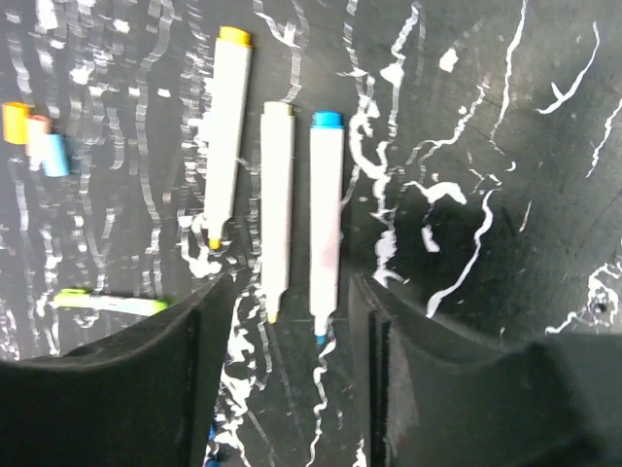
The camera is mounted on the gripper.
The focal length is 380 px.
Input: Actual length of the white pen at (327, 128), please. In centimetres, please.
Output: ~10.6 centimetres.
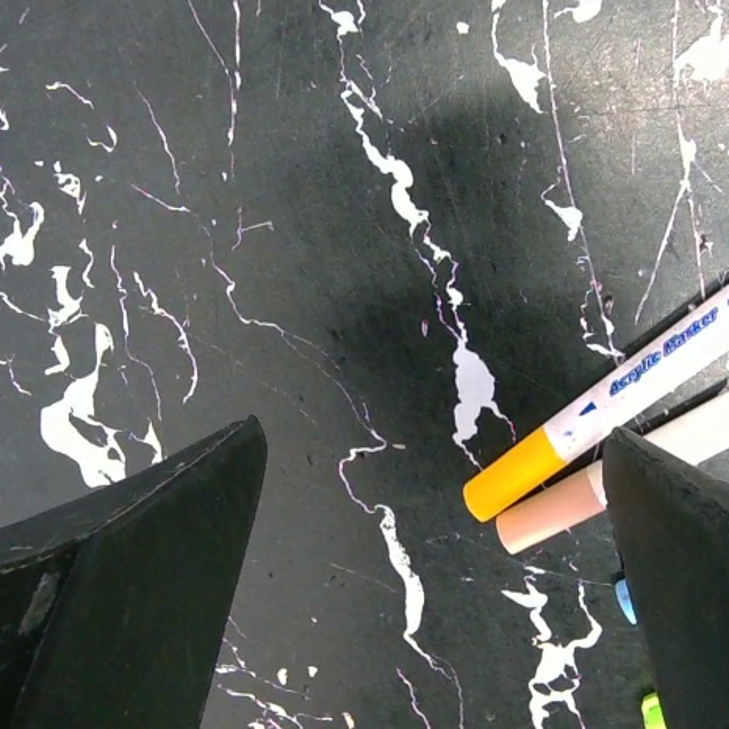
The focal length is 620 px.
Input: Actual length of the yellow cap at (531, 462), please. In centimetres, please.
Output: ~3.0 centimetres.
